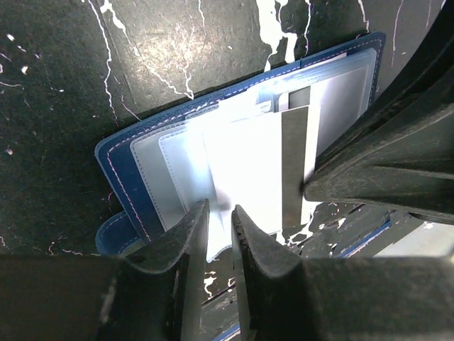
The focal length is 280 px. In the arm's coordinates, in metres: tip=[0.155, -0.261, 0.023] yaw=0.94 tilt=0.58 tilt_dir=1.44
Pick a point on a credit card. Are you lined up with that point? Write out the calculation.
Credit card: at (294, 163)
Where the gripper would land: (217, 206)
Gap right in the picture ≈ 0.039 m
Gap up in the picture ≈ 0.023 m
Picture right, in the arm's axes = (cos(yaw), sin(yaw)) = (cos(0.94), sin(0.94)) = (0.590, 0.808)
Picture up, in the arm's axes = (-sin(yaw), cos(yaw)) = (-0.808, 0.590)
Move = gap right × picture right + gap up × picture up = 0.039 × (0.590, 0.808) + 0.023 × (-0.808, 0.590) = (0.004, 0.045) m
Goal = tip + move = (0.155, -0.261) + (0.004, 0.045) = (0.159, -0.216) m
Distance to move = √(0.004² + 0.045²) = 0.045 m
Lined up (within 0.02 m)? 0.045 ≥ 0.02, so no
